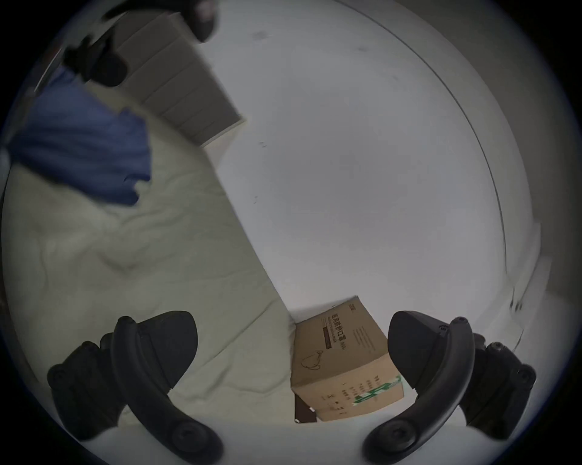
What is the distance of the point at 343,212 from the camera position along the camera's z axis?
1.10 m

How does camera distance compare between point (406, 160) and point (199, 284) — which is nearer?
point (199, 284)

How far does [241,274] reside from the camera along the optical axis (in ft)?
2.49

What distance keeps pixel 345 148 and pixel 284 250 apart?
0.83m

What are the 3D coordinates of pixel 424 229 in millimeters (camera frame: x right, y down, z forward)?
(1022, -23, 1056)

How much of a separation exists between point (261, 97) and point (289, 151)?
55.4 cm

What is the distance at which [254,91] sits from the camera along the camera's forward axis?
106.0 centimetres

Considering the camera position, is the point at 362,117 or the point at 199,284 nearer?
the point at 199,284

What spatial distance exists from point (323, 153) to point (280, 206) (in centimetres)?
47.2

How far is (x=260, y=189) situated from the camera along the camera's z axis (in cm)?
112.5

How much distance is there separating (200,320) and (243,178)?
968 mm

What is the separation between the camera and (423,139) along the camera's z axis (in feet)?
3.29

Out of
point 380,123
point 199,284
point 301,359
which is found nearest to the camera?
point 199,284

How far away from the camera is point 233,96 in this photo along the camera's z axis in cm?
107.1

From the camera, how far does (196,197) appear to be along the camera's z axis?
664mm

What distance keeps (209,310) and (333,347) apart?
0.68 metres

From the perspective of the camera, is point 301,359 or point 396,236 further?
point 396,236

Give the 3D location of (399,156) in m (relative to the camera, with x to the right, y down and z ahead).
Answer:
(0.813, -0.570, 1.038)

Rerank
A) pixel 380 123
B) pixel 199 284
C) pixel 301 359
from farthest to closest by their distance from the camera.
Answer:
pixel 380 123
pixel 301 359
pixel 199 284

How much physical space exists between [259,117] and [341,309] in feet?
4.96

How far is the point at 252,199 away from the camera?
44.62 inches

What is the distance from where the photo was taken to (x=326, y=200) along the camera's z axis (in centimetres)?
110.7

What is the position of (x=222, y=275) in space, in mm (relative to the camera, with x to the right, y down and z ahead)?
(-257, 161, 604)
